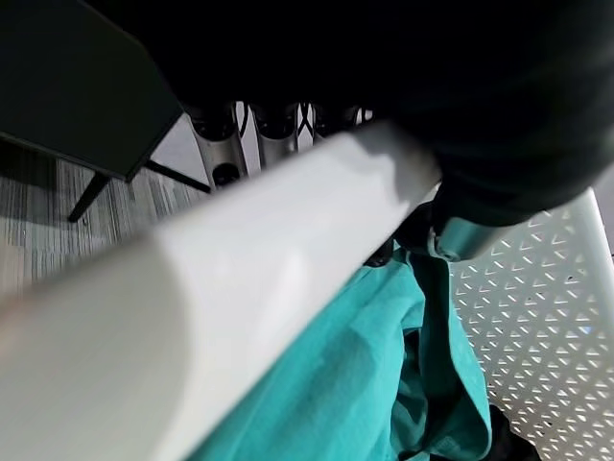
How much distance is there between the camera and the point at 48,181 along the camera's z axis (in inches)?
32.19

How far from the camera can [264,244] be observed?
5.4cm

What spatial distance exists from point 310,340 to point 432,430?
0.415 ft

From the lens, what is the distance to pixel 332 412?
0.117 meters

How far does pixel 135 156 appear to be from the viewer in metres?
0.693

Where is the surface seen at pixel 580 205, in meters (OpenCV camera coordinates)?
(0.159, -0.025, 0.179)

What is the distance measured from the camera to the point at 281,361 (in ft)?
0.407

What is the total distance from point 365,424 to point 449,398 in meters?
0.105

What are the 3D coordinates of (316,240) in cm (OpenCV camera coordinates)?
(0.0, -0.1, 6.0)

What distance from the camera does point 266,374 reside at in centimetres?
12.1

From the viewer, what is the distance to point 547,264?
0.211m

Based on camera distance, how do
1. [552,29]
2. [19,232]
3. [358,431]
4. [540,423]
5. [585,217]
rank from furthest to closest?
[19,232] → [540,423] → [585,217] → [358,431] → [552,29]

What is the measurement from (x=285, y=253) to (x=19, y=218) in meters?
0.961

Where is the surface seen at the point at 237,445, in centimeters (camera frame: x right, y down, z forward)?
(-2.8, 7.1, 10.8)

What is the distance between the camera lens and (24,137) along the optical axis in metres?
0.574

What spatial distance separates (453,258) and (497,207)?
0.032 metres

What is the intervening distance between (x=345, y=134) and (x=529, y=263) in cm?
21.5

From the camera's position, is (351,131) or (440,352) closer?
(351,131)

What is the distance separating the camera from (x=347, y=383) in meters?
0.124

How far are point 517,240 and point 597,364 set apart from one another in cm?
10.4

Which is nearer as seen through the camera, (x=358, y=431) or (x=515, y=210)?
(x=515, y=210)

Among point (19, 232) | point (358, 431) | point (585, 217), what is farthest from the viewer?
point (19, 232)

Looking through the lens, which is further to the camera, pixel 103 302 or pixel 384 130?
pixel 384 130
